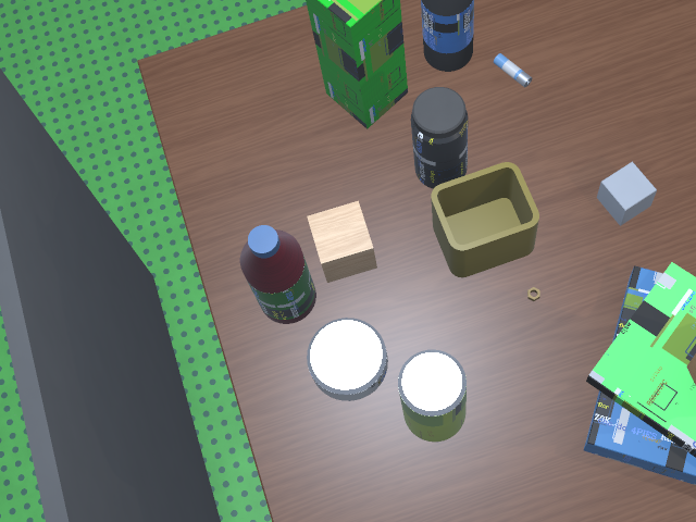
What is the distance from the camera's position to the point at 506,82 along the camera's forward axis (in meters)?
1.284

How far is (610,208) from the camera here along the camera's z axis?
1197 millimetres

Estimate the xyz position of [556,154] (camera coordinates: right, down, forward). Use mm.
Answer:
(241, -123, 1242)

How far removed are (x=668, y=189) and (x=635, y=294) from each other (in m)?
0.153

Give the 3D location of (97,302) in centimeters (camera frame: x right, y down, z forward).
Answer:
(-32.2, 5.4, 139.1)

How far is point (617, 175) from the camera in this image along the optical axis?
3.867 feet

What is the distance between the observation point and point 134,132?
2055 mm

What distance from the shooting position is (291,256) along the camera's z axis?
3.563 ft

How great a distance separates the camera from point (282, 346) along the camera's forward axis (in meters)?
1.188

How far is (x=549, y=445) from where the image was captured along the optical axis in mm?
1119

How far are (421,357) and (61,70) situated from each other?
133.7 cm

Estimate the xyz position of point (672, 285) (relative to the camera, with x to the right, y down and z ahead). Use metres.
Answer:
(0.336, 0.025, 1.109)

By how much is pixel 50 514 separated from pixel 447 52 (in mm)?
673

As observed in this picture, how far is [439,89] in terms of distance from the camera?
44.53 inches

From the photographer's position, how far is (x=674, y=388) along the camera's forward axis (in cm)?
106.9
